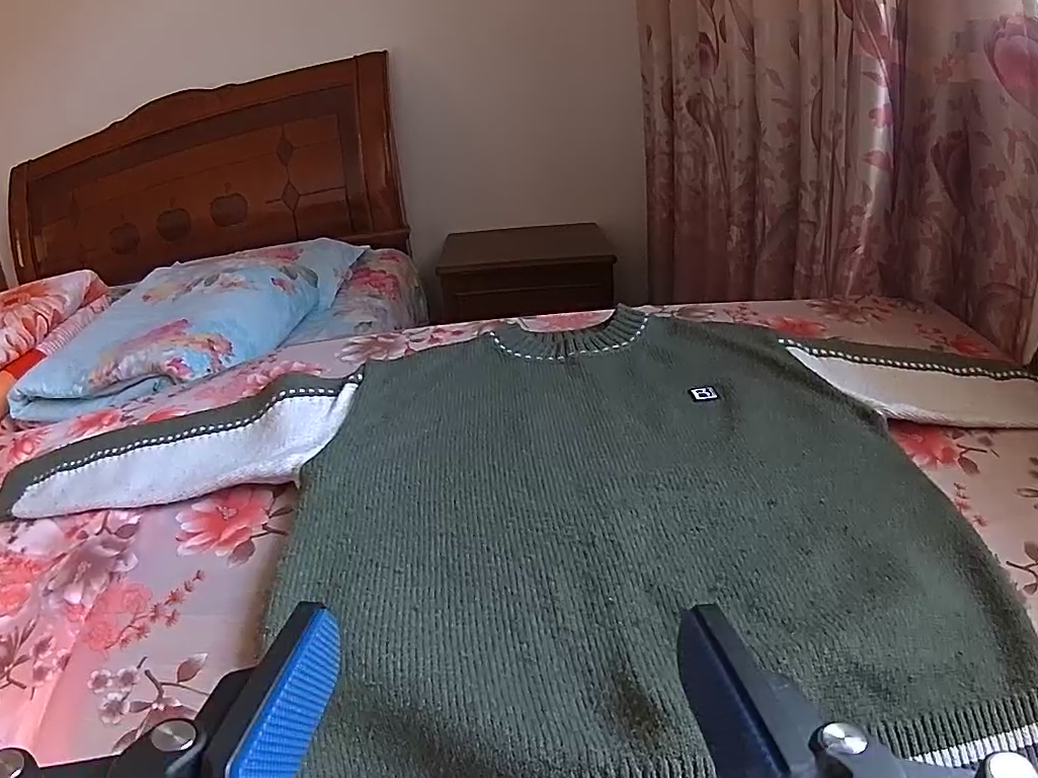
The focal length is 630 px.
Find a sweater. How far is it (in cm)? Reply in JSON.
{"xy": [517, 507], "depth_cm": 36.9}
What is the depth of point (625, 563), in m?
0.319
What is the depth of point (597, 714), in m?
0.244
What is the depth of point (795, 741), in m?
0.073
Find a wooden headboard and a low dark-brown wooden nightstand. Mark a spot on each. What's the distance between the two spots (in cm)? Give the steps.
Wooden headboard: pixel (281, 159), depth ≈ 162.8 cm
Low dark-brown wooden nightstand: pixel (523, 268), depth ≈ 158.8 cm
Gap in the image plane ≈ 81.1 cm
Depth gap = 162.8 - 158.8 = 4.0 cm
Total distance = sqrt(gap in the image plane^2 + depth gap^2) = sqrt(81.1^2 + 4.0^2) = 81.2 cm
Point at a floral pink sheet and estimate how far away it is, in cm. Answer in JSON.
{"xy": [51, 634], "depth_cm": 31.3}
